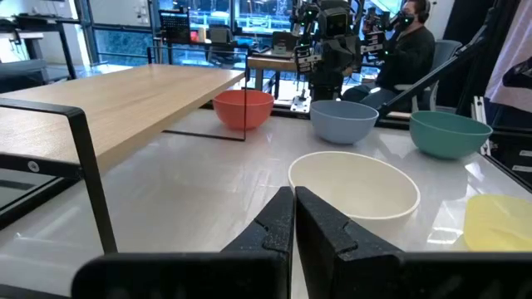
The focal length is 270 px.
<question>As a diptych made by cutting this image in two, which panel omits the black frame rail located at (84,170), right or left?</question>
<answer>right</answer>
<question>Should the gripper head right in the camera's view if it wants to get sideways closer to the black frame rail located at (84,170)?</question>
<answer>no</answer>
